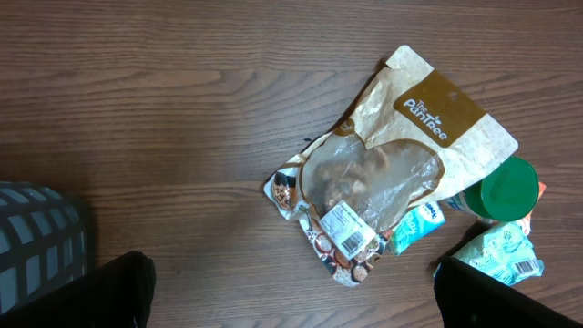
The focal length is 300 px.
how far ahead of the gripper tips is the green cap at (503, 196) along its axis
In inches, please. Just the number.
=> 6.8
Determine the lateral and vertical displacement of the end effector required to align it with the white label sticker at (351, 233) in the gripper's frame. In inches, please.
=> 2.3 to the right, then 4.6 down
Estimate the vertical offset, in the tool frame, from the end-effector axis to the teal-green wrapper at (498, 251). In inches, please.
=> 6.7 down
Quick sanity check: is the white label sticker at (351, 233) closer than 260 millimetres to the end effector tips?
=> yep
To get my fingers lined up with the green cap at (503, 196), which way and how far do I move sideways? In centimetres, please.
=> 20.6 to the right
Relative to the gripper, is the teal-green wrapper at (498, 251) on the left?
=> nope
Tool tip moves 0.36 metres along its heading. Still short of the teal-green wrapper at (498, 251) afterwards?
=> nope
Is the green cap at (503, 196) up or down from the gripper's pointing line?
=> down
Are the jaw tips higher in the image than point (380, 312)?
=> yep
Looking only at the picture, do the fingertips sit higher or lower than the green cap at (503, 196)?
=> lower
